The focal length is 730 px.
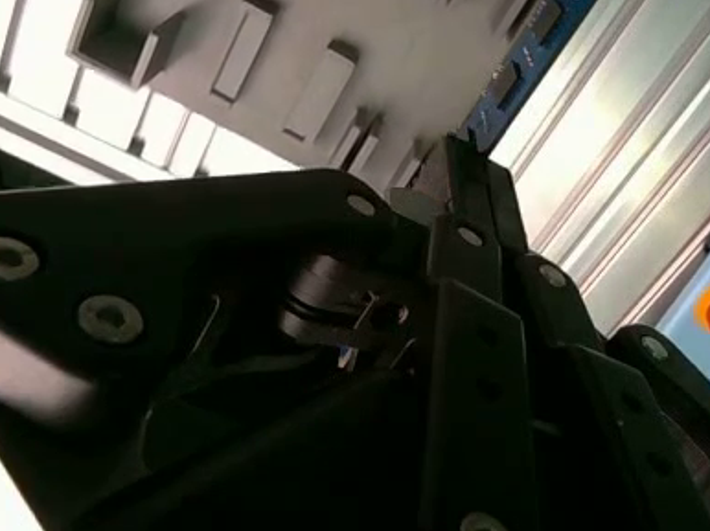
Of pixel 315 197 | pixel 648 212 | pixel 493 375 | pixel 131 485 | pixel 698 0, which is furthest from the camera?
pixel 648 212

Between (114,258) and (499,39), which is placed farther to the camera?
(499,39)

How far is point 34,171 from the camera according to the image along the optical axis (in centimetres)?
136.5

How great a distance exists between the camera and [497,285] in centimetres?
11.3

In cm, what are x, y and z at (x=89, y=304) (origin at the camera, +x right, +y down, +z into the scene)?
(-2.7, 0.4, 7.6)

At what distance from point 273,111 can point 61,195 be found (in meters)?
0.325

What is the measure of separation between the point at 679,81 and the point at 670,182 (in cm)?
6.1

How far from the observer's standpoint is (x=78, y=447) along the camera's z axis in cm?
7.4

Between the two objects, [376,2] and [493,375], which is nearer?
[493,375]

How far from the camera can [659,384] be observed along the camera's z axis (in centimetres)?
11.4

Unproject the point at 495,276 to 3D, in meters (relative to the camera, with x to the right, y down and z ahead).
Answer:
(0.022, 0.002, 0.115)

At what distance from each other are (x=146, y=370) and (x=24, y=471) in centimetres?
1.4

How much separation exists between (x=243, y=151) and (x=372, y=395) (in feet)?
1.174

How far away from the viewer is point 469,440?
76 mm

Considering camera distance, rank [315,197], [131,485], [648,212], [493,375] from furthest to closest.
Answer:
[648,212] → [315,197] → [493,375] → [131,485]

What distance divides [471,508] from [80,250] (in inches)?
1.93

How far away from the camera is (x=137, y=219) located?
3.50 inches

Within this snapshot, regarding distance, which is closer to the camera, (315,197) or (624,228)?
(315,197)

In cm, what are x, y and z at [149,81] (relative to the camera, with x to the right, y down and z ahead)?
(-11.1, -10.1, 40.4)

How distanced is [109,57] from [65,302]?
1.076 feet

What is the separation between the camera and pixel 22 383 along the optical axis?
2.80 inches

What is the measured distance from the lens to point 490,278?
0.113m

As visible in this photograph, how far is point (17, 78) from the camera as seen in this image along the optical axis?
16.52 inches
